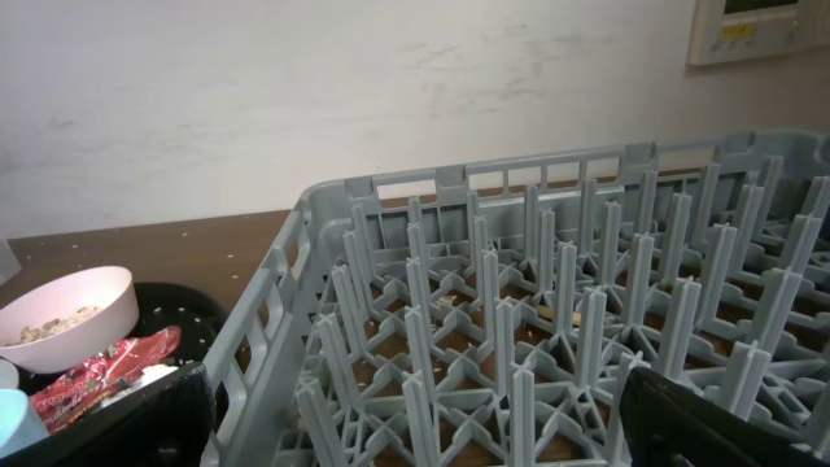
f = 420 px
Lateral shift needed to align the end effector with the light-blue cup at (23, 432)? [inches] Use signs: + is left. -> 8.0
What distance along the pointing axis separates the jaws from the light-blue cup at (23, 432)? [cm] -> 8.3
